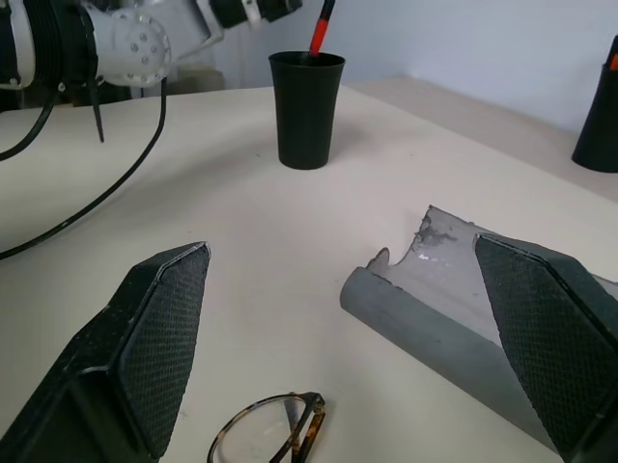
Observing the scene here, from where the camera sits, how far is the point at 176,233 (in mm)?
331

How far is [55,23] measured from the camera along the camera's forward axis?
0.24 m

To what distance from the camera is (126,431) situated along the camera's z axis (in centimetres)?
6.1

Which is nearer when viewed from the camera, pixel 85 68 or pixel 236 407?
pixel 236 407

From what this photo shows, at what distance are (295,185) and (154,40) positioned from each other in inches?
7.41

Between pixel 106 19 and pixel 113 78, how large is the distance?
40 mm

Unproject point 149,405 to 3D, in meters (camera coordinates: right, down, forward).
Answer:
(-0.027, 0.030, 0.065)

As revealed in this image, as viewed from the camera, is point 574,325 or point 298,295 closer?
point 574,325

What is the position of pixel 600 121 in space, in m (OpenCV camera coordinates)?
(0.378, -0.142, 0.486)

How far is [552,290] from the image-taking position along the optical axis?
70 mm

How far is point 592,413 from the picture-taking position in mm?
61

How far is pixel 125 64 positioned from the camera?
0.28 meters

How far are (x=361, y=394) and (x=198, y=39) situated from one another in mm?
297

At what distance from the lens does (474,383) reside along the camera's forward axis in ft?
0.69

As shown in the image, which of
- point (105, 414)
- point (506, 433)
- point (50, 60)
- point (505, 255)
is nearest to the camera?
point (105, 414)

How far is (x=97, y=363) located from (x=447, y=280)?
0.27 m

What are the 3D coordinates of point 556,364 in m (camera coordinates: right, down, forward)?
(0.046, 0.024, 0.069)

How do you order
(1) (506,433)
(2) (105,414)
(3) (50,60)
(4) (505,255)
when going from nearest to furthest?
(2) (105,414), (4) (505,255), (1) (506,433), (3) (50,60)

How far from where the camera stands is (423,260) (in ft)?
1.01

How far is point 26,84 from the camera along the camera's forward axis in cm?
25.1

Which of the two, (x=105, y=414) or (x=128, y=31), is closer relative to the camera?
(x=105, y=414)

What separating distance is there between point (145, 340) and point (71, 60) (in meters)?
0.27

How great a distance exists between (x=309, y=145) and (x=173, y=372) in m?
0.38
